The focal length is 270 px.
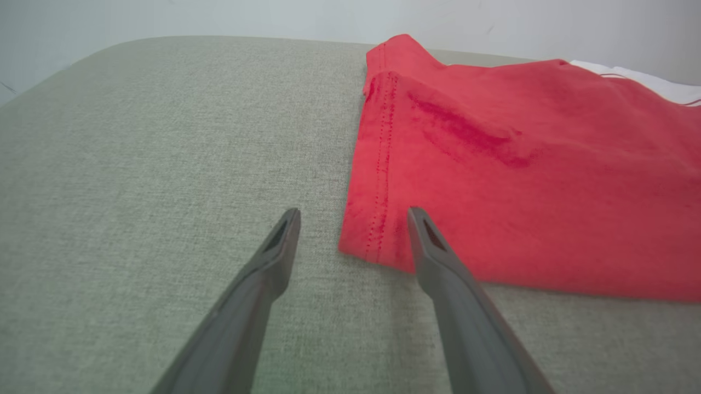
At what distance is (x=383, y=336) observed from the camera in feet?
0.35

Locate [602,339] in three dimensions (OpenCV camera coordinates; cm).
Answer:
(11.0, 5.7, 10.9)

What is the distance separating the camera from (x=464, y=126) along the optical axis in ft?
0.55

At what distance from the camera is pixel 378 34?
495 millimetres

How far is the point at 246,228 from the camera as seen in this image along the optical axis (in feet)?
0.43

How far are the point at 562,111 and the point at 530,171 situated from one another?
0.310 ft

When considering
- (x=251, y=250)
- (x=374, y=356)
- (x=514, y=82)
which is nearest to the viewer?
(x=374, y=356)

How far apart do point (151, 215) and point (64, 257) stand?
1.64 inches

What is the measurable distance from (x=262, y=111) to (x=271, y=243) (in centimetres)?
13.8

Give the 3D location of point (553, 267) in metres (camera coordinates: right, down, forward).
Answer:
(0.096, 0.028, 0.122)

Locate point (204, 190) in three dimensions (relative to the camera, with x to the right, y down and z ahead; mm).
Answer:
(-81, -10, 143)

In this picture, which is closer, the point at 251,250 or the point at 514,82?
the point at 251,250

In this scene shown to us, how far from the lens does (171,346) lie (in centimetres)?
10.0

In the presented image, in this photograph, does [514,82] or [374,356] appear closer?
[374,356]

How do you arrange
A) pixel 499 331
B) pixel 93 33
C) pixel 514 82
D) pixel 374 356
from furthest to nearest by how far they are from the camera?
1. pixel 93 33
2. pixel 514 82
3. pixel 374 356
4. pixel 499 331

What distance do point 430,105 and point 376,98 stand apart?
0.117ft

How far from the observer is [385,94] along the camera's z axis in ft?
0.57

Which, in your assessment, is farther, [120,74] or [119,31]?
[119,31]

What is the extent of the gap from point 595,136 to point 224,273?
0.25 m

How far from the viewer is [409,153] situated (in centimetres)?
15.6

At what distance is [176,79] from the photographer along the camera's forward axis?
223 mm

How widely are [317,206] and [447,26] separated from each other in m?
0.52

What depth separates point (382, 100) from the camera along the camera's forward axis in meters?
0.17
